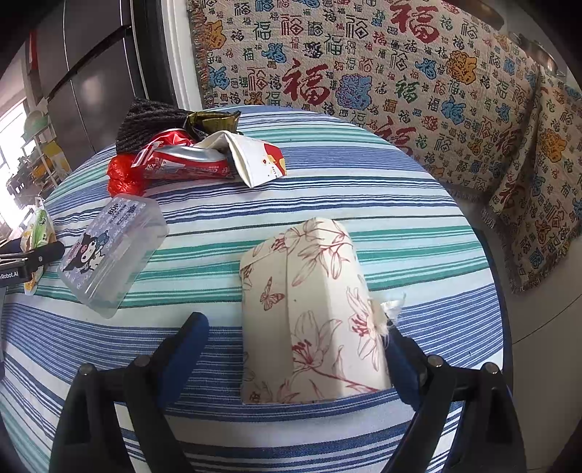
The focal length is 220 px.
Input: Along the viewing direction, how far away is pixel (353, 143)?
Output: 25.3 cm
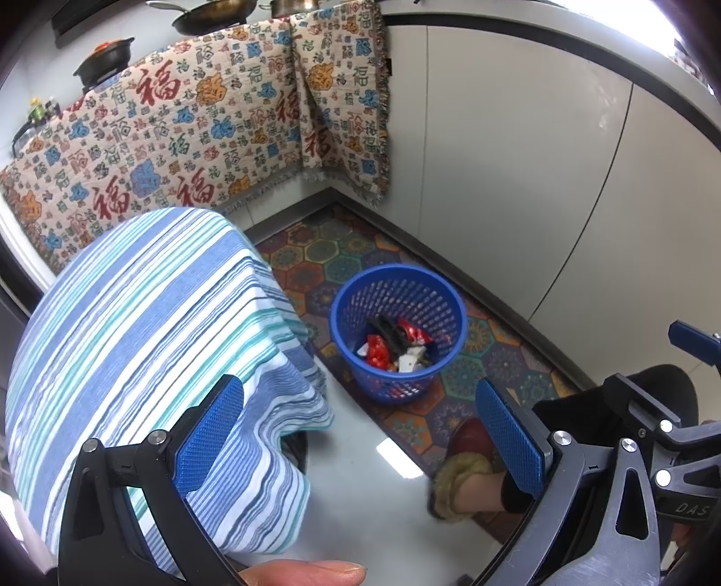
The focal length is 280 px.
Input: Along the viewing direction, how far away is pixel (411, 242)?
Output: 91.8 cm
